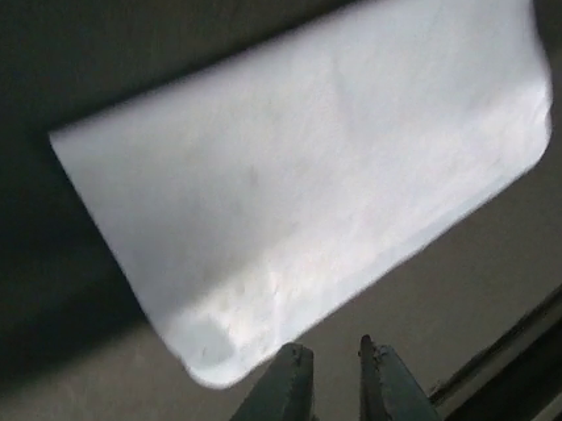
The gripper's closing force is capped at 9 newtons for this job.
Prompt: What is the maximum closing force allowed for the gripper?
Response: The closing force is capped at 9 newtons.

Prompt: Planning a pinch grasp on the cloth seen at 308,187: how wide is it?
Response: around 7 centimeters

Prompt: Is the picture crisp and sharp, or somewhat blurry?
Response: The picture is somewhat blurry, with soft edges and little fine detail.

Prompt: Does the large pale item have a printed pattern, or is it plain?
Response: It is plain, with only faint creases and shading on its surface.

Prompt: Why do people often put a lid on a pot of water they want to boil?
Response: A lid traps heat and steam, so the water boils sooner.

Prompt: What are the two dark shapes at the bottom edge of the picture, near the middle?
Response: They appear to be the two fingers of the gripper carrying the camera.

